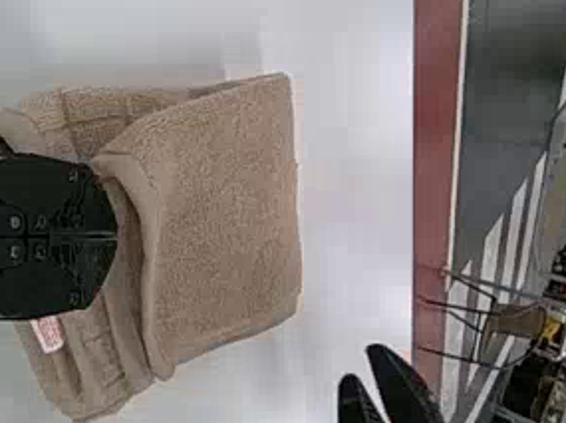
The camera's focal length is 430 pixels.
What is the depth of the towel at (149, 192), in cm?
25.4
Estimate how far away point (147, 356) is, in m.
0.25
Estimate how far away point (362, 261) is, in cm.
52.7
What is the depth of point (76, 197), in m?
0.16
